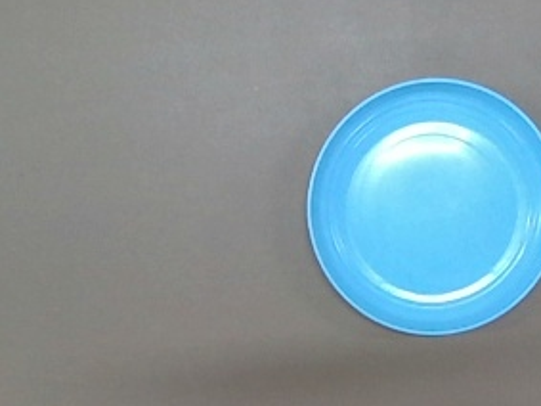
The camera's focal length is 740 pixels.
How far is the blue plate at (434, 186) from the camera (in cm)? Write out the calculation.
True size ≈ 19.7 cm
Edge pixels: (434, 79), (434, 334)
Size in pixels = 334 - 79 = 255 px
Distance from the camera = focal length · true size / size in pixels = 740 · 19.7 / 255 = 57.2 cm
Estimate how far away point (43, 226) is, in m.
0.597
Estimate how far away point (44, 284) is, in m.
0.604
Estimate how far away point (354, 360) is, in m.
0.616
